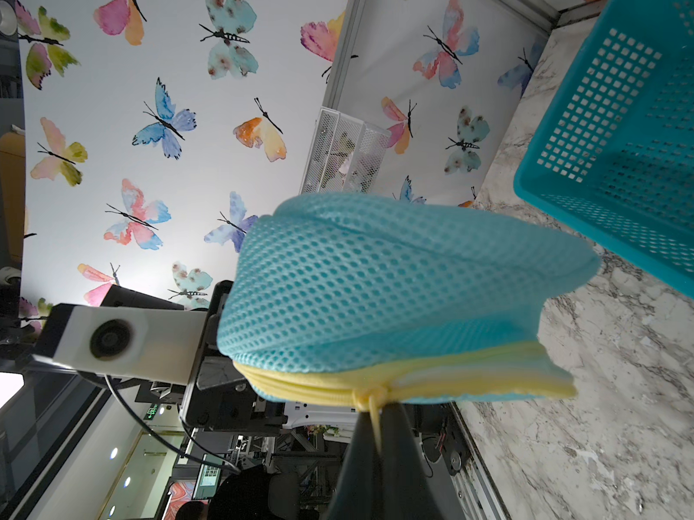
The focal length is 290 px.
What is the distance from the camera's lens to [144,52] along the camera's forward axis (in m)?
0.590

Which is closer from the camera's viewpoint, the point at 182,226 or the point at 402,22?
the point at 402,22

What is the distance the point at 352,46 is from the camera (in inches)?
22.86

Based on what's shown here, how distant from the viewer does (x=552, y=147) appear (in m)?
0.395

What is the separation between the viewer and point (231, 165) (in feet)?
2.249

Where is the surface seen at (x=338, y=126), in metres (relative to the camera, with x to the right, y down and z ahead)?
(-0.013, -0.229, 0.537)

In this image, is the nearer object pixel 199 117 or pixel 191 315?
pixel 191 315

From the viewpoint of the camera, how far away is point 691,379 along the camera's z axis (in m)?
0.266

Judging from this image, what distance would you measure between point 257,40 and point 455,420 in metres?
0.810

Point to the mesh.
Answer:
[374, 293]

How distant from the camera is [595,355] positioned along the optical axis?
0.356m

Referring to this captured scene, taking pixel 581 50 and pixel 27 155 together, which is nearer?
pixel 581 50

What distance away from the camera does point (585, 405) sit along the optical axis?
1.167 ft

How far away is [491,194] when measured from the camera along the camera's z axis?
0.624m

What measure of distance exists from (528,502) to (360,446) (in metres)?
0.510

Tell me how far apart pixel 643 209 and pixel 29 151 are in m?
1.066

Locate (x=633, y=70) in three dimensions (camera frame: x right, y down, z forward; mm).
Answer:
(378, -233, 347)

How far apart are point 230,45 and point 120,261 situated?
20.57 inches
